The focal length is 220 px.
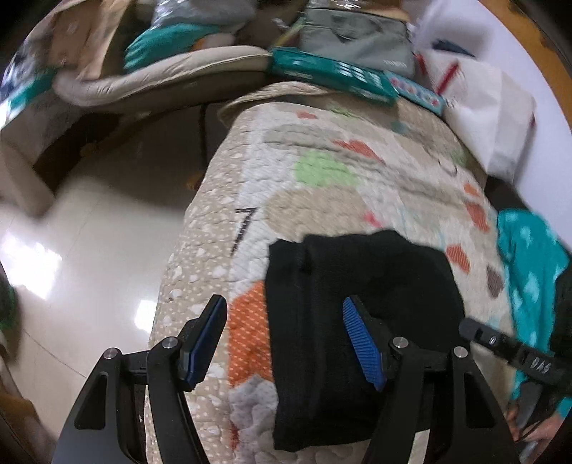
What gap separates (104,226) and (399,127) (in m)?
0.941

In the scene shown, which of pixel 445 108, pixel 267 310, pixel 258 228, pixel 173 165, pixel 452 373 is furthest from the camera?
pixel 173 165

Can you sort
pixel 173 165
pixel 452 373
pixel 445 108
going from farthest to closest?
1. pixel 173 165
2. pixel 445 108
3. pixel 452 373

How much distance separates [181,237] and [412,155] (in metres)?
0.487

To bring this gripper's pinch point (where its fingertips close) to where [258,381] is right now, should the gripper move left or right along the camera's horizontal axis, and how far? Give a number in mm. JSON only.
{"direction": "left", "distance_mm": 21}

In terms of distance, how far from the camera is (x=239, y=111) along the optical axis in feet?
1.352

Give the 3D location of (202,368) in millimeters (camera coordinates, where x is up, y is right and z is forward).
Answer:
(-49, -32, 69)

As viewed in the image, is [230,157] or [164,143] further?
[164,143]

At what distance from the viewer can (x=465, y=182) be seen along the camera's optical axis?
42.3 centimetres

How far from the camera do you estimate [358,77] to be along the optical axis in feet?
1.331

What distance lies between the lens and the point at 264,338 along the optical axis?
0.167 meters

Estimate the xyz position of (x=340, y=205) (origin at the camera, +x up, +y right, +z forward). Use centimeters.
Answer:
(4.3, 6.8, 26.4)

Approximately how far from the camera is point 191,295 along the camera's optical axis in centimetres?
19.4

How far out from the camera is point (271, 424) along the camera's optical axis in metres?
0.125

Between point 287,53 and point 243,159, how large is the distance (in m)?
0.393

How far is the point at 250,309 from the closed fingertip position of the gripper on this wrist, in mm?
63

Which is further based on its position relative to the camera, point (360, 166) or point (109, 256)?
point (109, 256)

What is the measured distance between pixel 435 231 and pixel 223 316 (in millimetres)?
342

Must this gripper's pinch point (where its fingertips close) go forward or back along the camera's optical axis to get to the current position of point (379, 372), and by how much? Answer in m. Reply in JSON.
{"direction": "back", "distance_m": 0.069}

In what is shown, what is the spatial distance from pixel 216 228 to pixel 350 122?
0.382 metres

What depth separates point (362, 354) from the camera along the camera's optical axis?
81 millimetres

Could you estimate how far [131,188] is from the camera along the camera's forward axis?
63.7 cm

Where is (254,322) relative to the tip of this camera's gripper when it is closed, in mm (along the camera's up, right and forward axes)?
(-34, -26, 44)

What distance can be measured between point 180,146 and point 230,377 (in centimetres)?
93.5

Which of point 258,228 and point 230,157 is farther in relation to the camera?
point 230,157

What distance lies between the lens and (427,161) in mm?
417

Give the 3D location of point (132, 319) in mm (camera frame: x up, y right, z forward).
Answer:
(-199, -385, 428)
